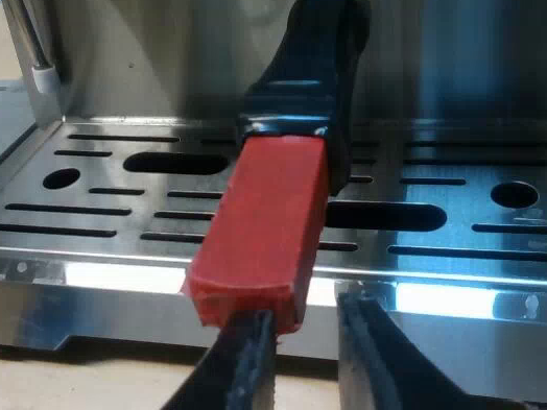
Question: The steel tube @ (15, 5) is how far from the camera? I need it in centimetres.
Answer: 33.2

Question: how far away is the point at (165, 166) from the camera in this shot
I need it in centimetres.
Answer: 35.2

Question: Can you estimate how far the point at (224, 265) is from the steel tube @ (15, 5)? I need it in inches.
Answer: 10.5

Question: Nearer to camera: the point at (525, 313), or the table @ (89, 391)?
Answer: point at (525, 313)

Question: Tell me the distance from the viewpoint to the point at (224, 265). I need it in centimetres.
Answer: 12.3

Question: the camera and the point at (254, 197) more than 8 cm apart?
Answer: Yes.

